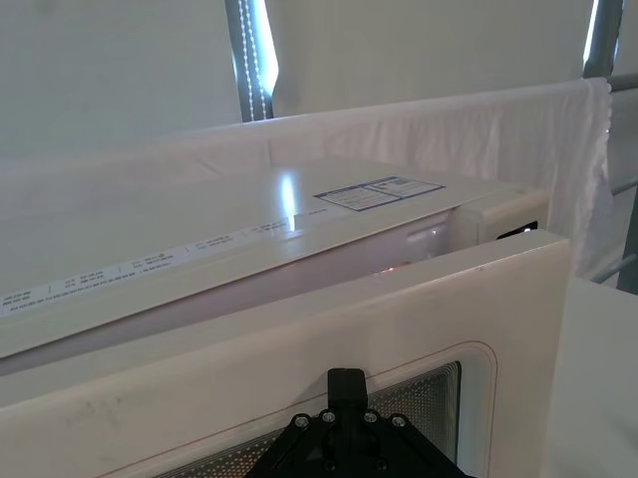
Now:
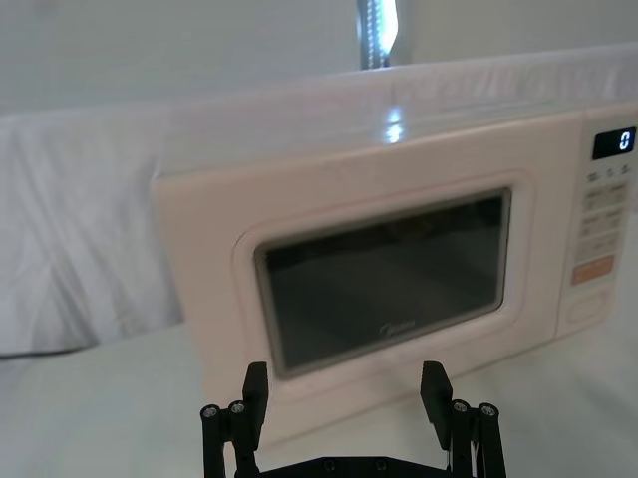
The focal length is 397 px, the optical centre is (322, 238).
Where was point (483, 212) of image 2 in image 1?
hidden
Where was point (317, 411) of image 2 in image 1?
out of view
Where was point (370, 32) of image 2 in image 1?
[248, 73]
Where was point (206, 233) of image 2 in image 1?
out of view
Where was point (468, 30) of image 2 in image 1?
[355, 71]
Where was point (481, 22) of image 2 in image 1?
[368, 63]
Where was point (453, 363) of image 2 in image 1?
out of view
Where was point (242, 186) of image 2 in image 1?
out of view
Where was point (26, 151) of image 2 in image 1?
out of view
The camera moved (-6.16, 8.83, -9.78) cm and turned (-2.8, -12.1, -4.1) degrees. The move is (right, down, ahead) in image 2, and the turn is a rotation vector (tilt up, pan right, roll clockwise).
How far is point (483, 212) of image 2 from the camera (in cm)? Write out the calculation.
In image 1: hidden, so can't triangulate
Depth: about 33.5 cm
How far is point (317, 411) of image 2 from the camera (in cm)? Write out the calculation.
In image 1: out of view, so can't triangulate
Depth: about 34.1 cm
